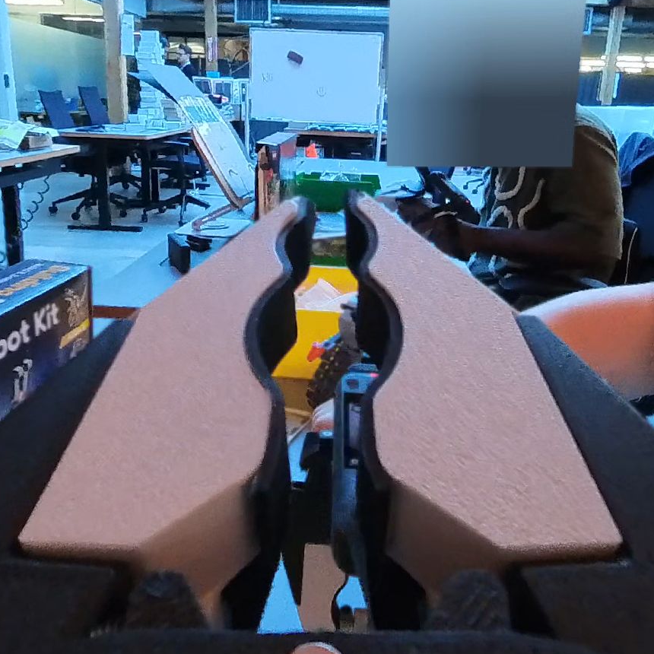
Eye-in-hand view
Input: depth check: point 18,308 beyond point 108,359? (yes/no)
Output: Yes
Input: Work out how far point 223,611 is from the camera's viewpoint. Give it in inches. Tell me briefly.
Output: Around 15.2 inches.
Input: Say the depth of point 53,436. Give it in inches. Tell me briefly.
Output: Roughly 3.1 inches.
